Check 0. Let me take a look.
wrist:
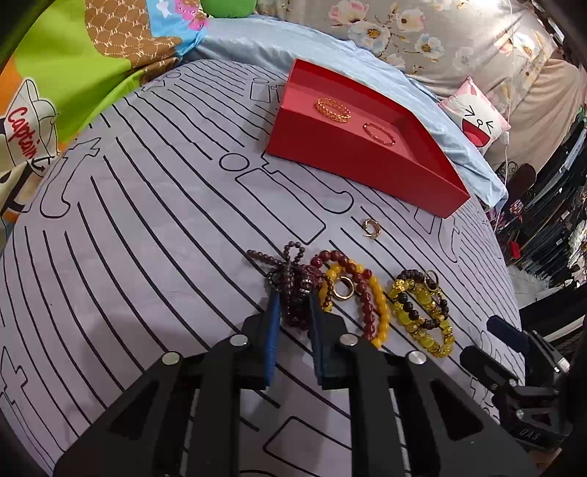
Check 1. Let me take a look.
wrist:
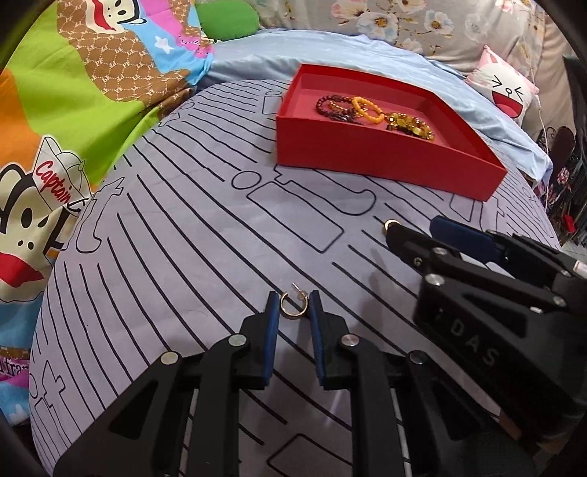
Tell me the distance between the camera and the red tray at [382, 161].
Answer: It's 17.8 cm away.
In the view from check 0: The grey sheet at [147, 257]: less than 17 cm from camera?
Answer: yes
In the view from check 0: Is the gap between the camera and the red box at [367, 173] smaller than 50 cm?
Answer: yes
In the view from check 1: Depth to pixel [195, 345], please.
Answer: 11.1 cm.
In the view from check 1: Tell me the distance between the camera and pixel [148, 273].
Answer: 13.3 cm or so.
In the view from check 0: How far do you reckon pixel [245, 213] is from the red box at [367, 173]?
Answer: It comes to 12.5 cm.
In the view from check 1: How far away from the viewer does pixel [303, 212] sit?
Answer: About 16.8 cm from the camera.
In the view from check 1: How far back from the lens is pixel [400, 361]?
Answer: I'd say 6.6 cm.
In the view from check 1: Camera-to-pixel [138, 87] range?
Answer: Close to 26.5 cm.
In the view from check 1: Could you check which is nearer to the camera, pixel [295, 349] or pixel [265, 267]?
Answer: The closer one is pixel [295, 349].
